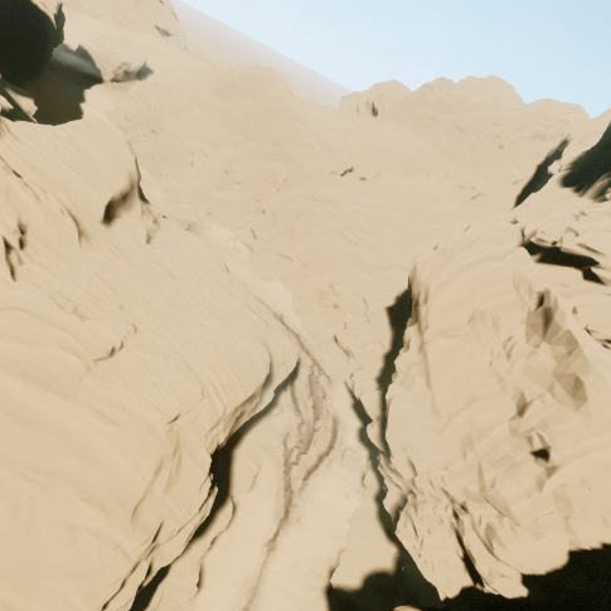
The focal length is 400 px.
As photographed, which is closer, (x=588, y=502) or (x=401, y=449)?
(x=588, y=502)

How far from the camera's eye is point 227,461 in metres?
25.4

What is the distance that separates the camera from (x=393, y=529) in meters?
25.8

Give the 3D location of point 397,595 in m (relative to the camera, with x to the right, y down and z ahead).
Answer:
(5.22, 16.32, 22.07)

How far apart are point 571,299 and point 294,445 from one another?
19775 mm

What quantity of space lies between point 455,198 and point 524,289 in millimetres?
32795

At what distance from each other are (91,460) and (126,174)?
718 inches

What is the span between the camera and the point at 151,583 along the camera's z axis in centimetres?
2013

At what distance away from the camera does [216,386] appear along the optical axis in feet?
65.4

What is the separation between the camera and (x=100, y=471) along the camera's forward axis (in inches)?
595

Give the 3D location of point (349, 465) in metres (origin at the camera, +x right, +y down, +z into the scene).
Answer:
(3.16, 11.24, 27.92)

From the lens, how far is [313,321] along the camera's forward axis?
3788cm

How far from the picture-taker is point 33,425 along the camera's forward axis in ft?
49.8

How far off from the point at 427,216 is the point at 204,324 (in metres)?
28.1

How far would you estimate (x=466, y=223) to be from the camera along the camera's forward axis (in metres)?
41.8

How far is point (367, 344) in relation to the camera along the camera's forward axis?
33.2m

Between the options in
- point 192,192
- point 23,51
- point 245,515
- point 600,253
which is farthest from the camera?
point 23,51

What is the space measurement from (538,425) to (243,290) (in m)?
20.7

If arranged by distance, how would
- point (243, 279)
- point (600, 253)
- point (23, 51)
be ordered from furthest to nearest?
point (23, 51) → point (243, 279) → point (600, 253)

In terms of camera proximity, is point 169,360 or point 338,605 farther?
point 338,605

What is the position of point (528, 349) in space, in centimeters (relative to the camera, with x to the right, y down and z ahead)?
(1044, 206, 1813)

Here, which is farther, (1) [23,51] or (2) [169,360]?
(1) [23,51]

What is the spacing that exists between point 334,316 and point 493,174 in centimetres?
2778
